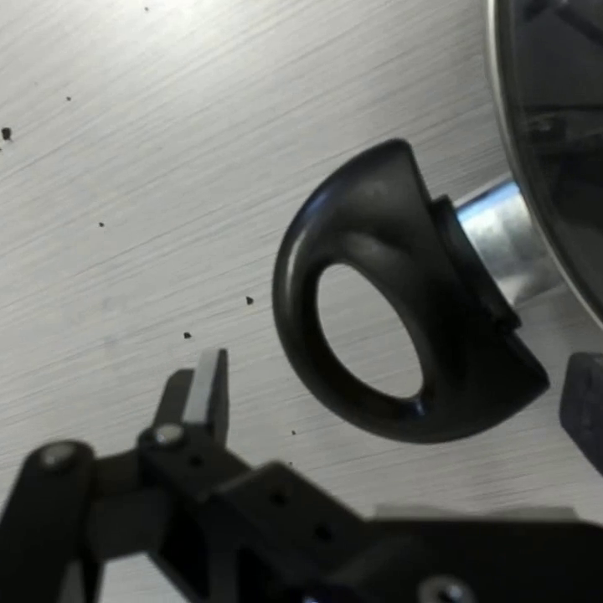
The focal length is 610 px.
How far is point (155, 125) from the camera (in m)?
0.274
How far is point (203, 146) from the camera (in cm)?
27.2
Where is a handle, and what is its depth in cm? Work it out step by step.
Location: (368, 224)
Opposite edges: (315, 190), (460, 436)
Size in the image = √((460 − 315)² + (436 − 190)²) = 286 px
Physical size ≈ 8.2 cm
Distance = focal length × physical size / size in the image = 610 × 8.2 / 286 = 17.5 cm
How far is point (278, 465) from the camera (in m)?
0.100
